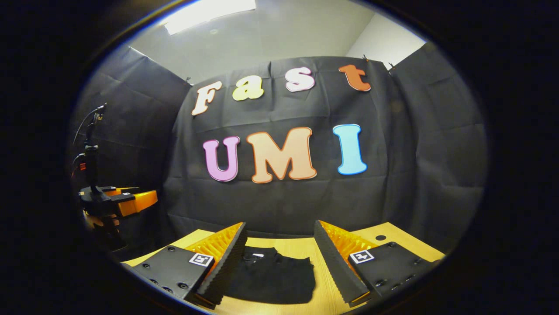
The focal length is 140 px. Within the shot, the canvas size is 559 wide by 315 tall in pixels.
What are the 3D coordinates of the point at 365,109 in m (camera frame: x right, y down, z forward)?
(0.526, -0.418, 0.667)

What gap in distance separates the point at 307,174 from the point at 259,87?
0.68m

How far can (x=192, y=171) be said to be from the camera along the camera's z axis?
827 millimetres

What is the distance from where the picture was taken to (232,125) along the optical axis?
808 mm

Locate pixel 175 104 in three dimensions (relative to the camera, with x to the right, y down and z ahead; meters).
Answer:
(-0.787, -0.587, 0.793)

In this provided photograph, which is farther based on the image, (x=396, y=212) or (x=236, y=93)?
(x=236, y=93)

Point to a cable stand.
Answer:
(91, 144)

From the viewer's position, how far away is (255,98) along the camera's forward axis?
2.582 ft

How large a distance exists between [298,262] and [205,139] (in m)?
0.89

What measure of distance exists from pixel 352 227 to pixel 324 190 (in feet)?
0.95

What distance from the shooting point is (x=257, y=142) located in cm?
79.3

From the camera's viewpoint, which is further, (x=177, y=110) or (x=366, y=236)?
(x=177, y=110)

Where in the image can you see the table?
[322,288]

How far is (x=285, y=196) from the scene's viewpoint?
75.1 cm

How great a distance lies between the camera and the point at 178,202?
0.84m

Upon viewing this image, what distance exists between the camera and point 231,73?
77.6 centimetres

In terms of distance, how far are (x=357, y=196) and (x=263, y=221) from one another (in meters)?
0.54

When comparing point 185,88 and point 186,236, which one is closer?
point 186,236

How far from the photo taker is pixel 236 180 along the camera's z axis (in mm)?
814
